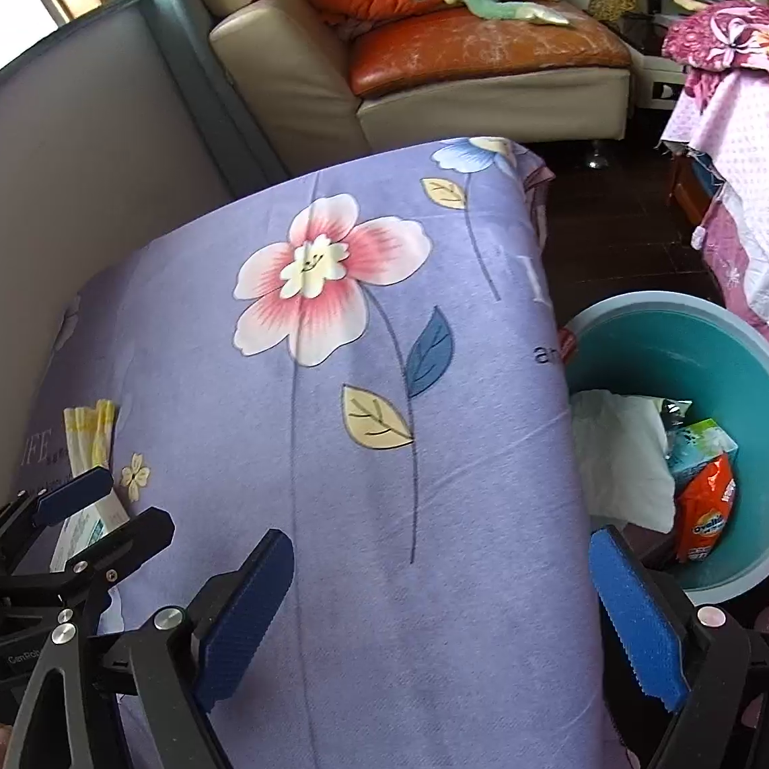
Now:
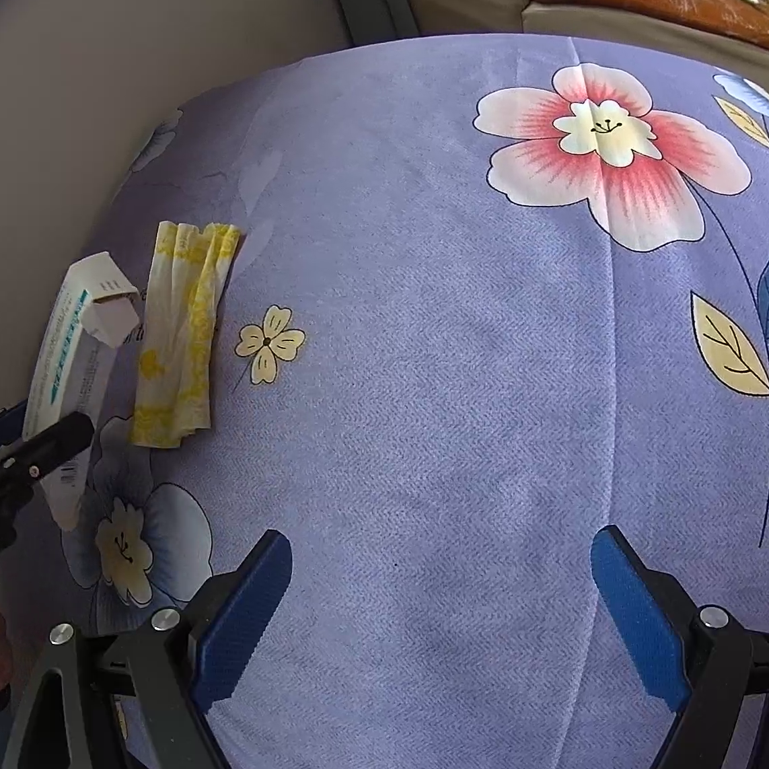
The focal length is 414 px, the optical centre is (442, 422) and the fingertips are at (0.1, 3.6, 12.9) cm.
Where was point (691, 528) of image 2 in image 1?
[348, 555]
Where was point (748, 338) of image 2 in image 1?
[390, 404]
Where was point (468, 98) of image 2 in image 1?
[234, 269]
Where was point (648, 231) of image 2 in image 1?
[322, 346]
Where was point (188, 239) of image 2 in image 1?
[83, 417]
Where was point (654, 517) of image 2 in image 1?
[323, 552]
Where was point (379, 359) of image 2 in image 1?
[181, 478]
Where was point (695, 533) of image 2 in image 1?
[351, 559]
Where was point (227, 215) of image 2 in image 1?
[109, 391]
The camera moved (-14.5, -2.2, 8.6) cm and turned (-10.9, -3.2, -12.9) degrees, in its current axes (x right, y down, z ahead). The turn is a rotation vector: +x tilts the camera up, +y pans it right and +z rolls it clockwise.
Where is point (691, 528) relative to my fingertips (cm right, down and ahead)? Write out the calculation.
Match in image 1: (348, 555)
Lens distortion: too large to triangulate
Depth ≈ 13.6 cm
Right of the camera ≈ 9.7 cm
Down from the camera ≈ 4.1 cm
Offset = (right, down, depth) − fingertips = (9.7, 4.1, 13.6) − (0.1, 3.6, 12.9) = (9.6, 0.5, 0.7) cm
Between the fingers? no
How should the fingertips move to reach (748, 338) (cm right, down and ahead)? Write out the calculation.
Match in image 1: (390, 404)
Lens distortion: too large to triangulate
Depth ≈ 14.5 cm
Right of the camera ≈ 13.7 cm
Down from the camera ≈ -3.8 cm
Offset = (right, down, depth) − fingertips = (13.7, -3.8, 14.5) − (0.1, 3.6, 12.9) = (13.6, -7.4, 1.6) cm
Between the fingers? no
